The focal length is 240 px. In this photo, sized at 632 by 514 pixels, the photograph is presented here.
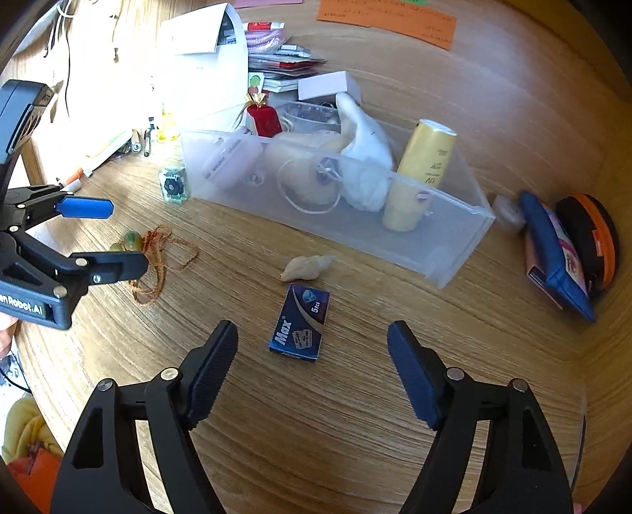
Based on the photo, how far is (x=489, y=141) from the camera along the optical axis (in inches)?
10.31

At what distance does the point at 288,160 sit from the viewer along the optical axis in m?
0.158

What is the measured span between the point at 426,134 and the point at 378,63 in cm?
23.7

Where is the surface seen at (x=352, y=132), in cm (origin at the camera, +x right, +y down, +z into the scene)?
(3.3, -10.5, 17.7)

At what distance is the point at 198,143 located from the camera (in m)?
0.169

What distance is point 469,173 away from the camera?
0.567 feet

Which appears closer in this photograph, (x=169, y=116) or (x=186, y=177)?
(x=186, y=177)

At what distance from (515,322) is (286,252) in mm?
222

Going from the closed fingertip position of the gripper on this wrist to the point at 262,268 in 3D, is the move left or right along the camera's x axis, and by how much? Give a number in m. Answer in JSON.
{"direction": "left", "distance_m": 0.036}

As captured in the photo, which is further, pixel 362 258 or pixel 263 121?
pixel 263 121

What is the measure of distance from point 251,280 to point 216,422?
0.313ft

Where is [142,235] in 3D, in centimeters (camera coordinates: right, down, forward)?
(-14.8, -2.4, 17.7)

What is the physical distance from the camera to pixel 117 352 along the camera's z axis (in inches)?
4.27

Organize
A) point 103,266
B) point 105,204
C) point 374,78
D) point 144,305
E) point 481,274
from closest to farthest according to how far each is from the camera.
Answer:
point 103,266 < point 144,305 < point 105,204 < point 481,274 < point 374,78

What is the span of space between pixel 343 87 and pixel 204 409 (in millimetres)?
344

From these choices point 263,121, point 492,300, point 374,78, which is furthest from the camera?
point 374,78

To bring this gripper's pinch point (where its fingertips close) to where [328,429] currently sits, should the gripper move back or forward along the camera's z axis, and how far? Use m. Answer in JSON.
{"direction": "back", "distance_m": 0.024}

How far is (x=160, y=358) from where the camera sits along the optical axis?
4.53 inches

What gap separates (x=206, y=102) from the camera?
287mm

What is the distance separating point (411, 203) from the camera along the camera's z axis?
0.147m

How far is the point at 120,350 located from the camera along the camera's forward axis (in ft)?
0.360

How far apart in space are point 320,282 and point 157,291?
0.382 ft

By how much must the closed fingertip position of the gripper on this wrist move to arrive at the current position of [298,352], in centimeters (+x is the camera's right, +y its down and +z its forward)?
(-0.8, 1.2, -0.3)

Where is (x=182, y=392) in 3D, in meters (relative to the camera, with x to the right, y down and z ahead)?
(-0.040, 0.040, 0.061)

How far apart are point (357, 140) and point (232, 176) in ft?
0.344

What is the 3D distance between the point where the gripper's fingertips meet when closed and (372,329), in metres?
0.044

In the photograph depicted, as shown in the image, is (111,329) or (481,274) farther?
(481,274)
